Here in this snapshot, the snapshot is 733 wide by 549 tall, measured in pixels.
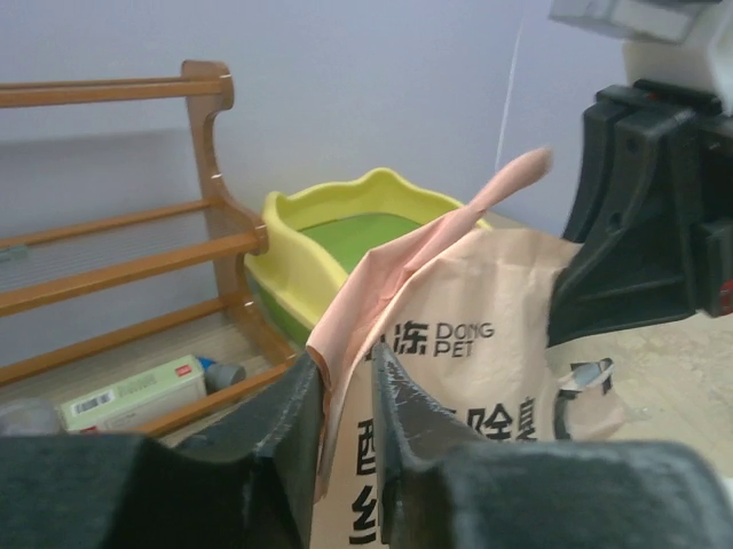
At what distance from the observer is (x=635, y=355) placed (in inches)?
21.76

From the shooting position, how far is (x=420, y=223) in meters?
0.663

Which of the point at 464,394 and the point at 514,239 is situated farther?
the point at 514,239

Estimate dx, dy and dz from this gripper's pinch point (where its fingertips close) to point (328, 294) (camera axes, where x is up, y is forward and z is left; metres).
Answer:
(0.009, 0.288, 0.035)

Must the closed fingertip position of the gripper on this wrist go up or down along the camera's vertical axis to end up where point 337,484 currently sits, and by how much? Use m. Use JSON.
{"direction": "down", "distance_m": 0.044}

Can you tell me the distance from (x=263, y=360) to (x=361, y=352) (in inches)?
15.81

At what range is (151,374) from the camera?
0.409 metres

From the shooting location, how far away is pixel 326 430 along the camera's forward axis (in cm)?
13.2

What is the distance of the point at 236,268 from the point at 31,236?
195 mm

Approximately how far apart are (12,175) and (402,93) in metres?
0.529

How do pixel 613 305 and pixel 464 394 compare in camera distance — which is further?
pixel 613 305

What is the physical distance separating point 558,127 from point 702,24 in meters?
0.741

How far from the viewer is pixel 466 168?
2.957 feet

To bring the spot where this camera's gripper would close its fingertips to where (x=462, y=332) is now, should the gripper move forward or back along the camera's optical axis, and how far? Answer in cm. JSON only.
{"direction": "forward", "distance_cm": 3.0}

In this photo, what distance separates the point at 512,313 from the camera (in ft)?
0.640

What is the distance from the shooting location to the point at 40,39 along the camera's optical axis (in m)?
0.402

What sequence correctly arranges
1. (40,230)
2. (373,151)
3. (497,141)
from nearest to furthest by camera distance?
(40,230) < (373,151) < (497,141)

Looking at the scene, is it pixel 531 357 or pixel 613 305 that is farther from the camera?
pixel 613 305

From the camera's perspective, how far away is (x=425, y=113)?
76.5cm

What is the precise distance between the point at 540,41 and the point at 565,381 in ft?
2.586

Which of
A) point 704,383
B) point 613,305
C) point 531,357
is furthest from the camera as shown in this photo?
point 704,383

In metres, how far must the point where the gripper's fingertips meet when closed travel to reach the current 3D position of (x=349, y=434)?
0.026

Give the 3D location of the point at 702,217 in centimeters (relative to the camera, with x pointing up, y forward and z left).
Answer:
(2.6, 18.6, -13.9)

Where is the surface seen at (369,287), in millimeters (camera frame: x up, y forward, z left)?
(-3, 153, 1)

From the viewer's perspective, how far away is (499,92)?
871 millimetres

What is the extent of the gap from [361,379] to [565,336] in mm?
133

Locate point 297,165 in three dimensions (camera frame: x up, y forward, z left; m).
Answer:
(0.164, 0.644, 0.109)
